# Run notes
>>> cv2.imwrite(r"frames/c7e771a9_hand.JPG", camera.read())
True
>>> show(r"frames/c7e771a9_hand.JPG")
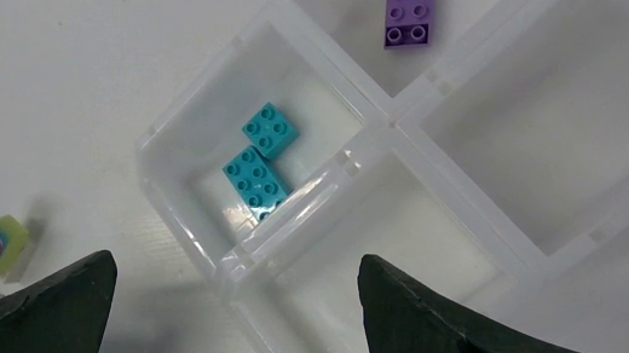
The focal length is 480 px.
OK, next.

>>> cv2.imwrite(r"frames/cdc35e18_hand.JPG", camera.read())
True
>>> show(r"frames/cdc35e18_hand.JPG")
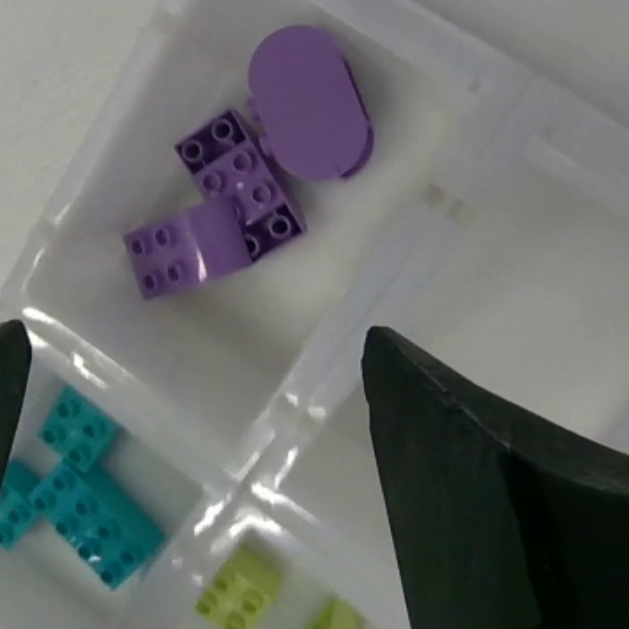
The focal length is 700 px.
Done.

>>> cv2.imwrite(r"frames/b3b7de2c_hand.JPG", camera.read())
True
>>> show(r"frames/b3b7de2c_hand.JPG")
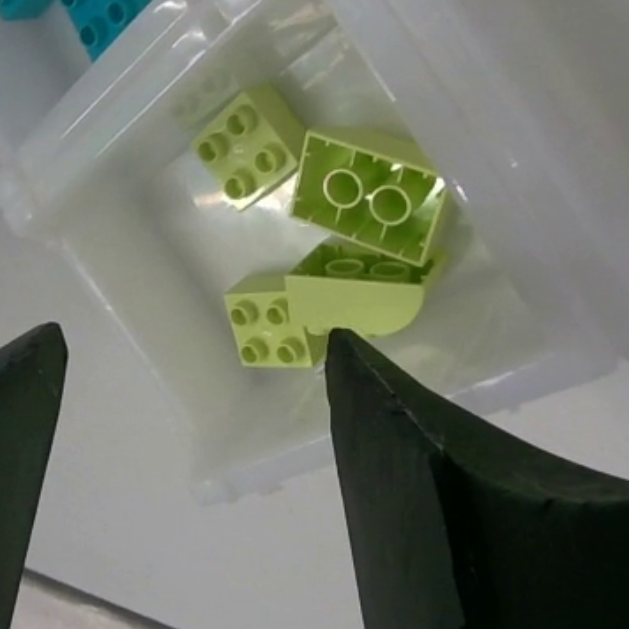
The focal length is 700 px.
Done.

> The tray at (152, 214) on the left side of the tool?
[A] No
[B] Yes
[B] Yes
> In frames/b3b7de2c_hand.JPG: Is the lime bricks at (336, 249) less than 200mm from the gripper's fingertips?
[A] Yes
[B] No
[A] Yes
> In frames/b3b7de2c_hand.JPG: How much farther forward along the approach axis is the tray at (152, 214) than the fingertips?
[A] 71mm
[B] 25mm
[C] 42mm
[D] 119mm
[D] 119mm
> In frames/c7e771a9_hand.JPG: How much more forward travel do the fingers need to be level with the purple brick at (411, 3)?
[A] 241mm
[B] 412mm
[A] 241mm
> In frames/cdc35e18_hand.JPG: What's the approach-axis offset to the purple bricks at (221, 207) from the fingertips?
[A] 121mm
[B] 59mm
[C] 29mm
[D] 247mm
[A] 121mm
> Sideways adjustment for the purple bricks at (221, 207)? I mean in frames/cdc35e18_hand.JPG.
right 6mm
